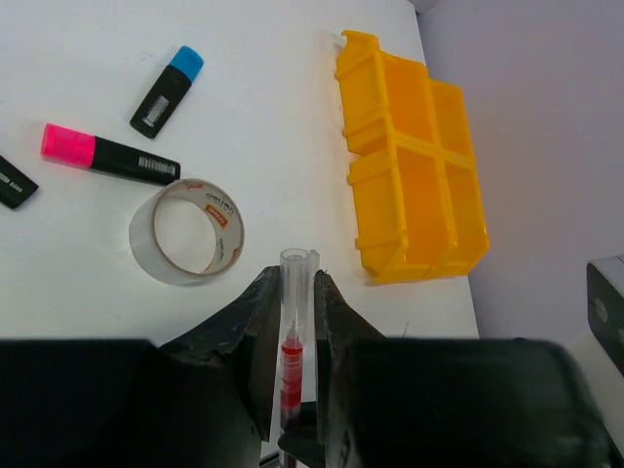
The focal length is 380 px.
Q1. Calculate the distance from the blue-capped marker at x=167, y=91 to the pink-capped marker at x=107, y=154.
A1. 8.9 centimetres

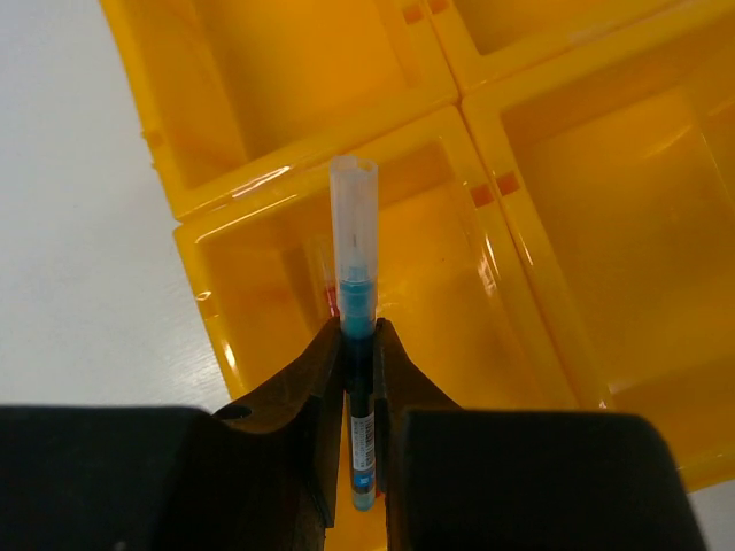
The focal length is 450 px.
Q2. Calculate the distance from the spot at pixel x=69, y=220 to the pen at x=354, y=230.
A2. 24.9 centimetres

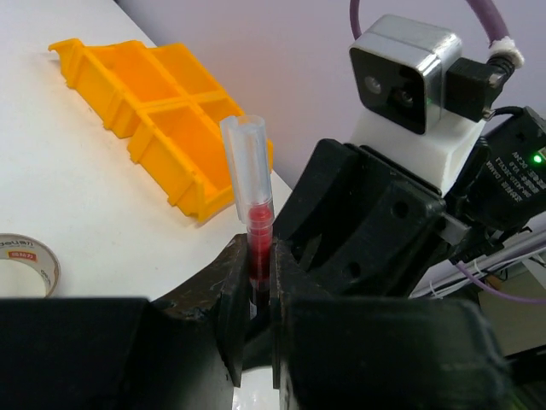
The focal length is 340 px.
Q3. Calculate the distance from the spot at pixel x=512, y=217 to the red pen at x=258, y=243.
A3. 15.5 centimetres

